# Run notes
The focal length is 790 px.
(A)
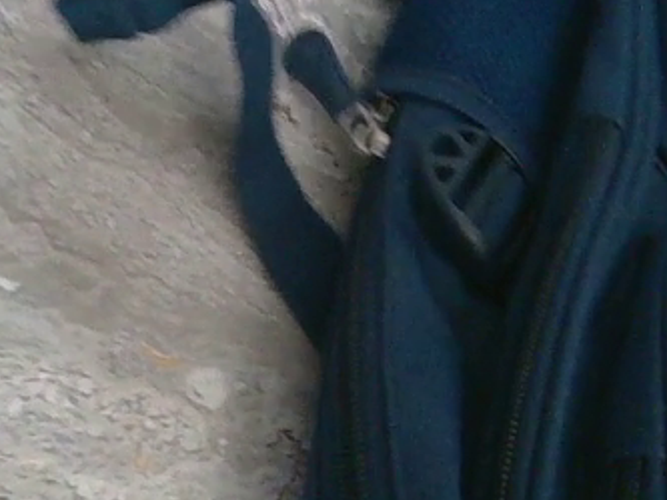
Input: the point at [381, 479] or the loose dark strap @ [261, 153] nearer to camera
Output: the point at [381, 479]
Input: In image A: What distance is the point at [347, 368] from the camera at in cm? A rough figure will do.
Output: 18 cm
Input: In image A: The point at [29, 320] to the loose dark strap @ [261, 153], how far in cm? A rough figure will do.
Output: 8 cm
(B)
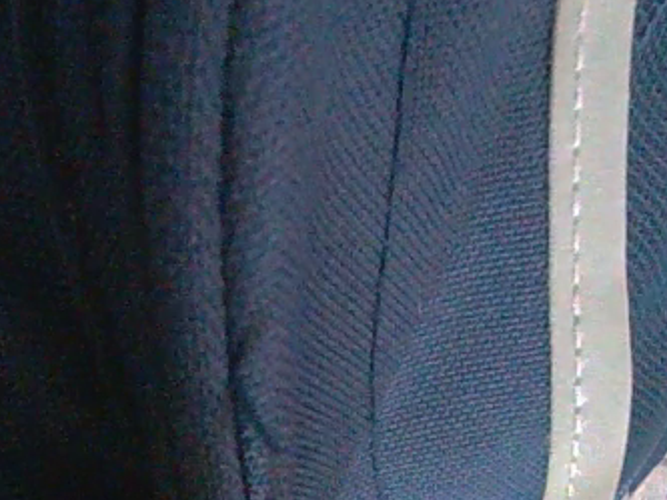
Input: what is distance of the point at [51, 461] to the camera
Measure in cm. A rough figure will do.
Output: 8 cm
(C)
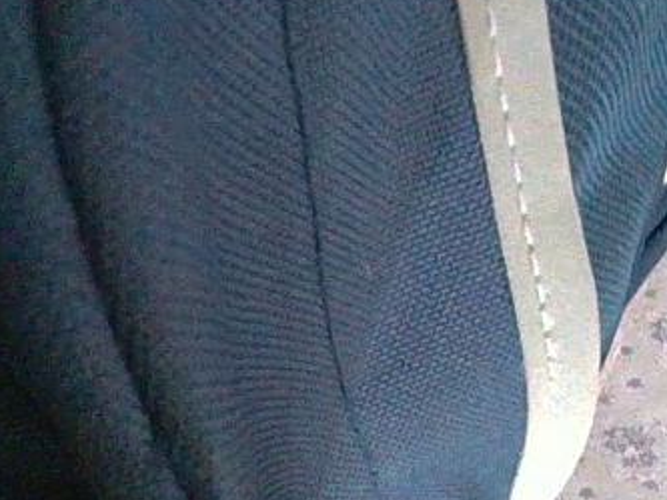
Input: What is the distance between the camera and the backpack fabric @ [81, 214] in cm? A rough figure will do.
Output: 7 cm
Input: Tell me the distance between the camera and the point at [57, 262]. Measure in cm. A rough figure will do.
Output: 7 cm
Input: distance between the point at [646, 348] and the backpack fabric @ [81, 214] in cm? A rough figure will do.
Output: 80 cm
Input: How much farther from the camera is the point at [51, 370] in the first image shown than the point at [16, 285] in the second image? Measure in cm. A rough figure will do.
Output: 9 cm
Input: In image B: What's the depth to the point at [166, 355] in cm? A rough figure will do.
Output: 7 cm
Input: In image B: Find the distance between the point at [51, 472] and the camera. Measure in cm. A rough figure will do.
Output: 8 cm
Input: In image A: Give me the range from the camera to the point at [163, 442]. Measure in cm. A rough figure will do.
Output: 17 cm
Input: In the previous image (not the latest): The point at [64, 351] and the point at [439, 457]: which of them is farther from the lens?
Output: the point at [439, 457]
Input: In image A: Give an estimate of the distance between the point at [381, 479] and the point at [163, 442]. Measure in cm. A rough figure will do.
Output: 5 cm
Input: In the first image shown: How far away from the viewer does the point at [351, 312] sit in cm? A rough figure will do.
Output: 18 cm
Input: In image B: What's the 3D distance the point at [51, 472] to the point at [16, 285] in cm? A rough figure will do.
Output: 2 cm
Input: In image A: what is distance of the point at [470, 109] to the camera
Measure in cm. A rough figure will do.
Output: 21 cm
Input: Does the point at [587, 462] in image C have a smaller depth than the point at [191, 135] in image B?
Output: no
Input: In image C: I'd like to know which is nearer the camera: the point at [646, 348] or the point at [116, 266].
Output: the point at [116, 266]
